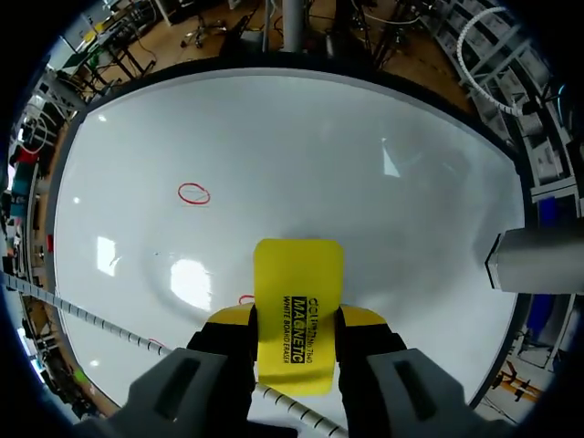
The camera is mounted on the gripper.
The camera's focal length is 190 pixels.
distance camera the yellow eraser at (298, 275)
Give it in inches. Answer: 3.7 inches
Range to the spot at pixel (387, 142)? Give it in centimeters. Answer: 15.5 centimeters
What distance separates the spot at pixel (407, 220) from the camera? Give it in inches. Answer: 5.9 inches
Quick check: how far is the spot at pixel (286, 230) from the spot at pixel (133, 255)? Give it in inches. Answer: 6.2 inches
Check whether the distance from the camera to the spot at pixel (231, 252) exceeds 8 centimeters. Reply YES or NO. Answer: YES
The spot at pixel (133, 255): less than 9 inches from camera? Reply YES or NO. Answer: YES
